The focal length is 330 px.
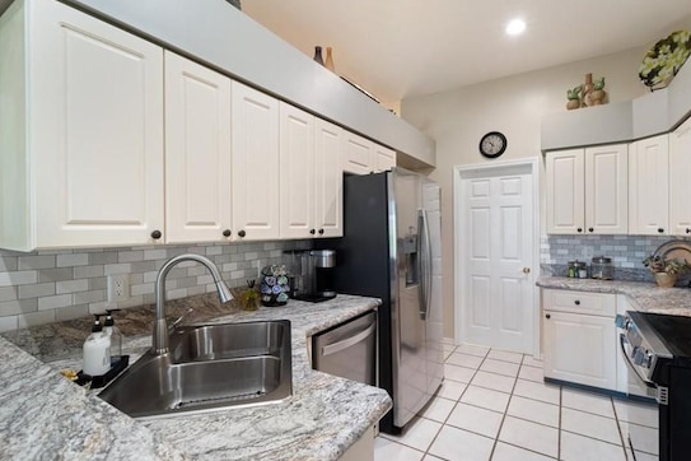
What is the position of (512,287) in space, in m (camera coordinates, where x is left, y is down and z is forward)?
(-1.83, 0.62, 3.45)

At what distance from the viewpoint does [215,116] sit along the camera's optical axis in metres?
1.62

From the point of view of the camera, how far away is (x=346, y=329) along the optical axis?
189 centimetres

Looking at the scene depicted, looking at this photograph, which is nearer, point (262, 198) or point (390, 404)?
point (390, 404)

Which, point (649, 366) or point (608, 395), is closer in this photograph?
point (649, 366)

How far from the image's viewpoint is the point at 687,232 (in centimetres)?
210

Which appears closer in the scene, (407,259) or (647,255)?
(407,259)

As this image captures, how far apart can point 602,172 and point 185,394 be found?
3401 mm

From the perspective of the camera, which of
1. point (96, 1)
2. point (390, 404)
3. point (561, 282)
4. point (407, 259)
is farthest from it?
point (561, 282)

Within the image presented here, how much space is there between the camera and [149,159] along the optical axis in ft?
4.48

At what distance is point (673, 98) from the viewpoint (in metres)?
2.23

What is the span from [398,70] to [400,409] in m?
3.02

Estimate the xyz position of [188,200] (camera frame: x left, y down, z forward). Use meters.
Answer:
(0.69, -0.13, 1.51)

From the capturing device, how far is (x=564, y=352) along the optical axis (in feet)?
8.64

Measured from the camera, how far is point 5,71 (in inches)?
49.2

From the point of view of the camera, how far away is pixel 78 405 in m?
0.68

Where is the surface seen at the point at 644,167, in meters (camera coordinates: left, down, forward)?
(-2.46, -0.52, 2.52)

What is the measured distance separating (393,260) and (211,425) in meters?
1.48

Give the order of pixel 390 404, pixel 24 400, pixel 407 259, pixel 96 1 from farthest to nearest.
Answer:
pixel 407 259
pixel 96 1
pixel 390 404
pixel 24 400

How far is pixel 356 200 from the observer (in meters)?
2.36

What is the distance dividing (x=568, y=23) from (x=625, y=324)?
226 centimetres

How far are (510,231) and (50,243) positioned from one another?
361 cm

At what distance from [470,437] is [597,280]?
1.82m
